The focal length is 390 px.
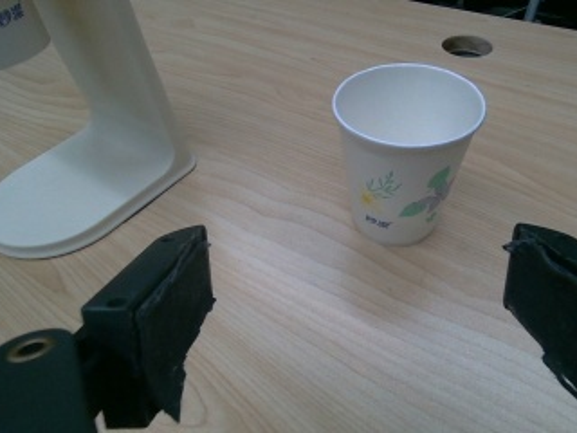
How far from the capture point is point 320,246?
0.752 ft

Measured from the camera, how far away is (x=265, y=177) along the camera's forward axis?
0.276 meters

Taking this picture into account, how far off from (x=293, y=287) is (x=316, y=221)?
0.048 meters

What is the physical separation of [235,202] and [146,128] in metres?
0.078

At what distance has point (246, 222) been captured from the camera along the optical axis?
0.815ft

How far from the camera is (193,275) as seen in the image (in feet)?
0.286

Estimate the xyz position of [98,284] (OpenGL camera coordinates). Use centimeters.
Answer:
(-10.7, -3.8, -23.0)

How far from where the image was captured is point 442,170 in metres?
0.177

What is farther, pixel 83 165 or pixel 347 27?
pixel 347 27

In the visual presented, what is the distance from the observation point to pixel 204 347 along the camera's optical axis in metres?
0.197

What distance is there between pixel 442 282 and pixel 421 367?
0.162ft

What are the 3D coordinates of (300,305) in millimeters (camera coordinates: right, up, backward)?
(7, -47, -206)

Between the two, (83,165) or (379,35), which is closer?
(83,165)

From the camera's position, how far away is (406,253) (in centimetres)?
22.0

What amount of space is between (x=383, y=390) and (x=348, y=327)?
34 mm

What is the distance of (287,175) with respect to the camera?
0.275 m

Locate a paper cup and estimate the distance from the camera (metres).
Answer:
(410, 148), 0.164 metres

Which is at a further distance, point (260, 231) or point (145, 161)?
point (145, 161)
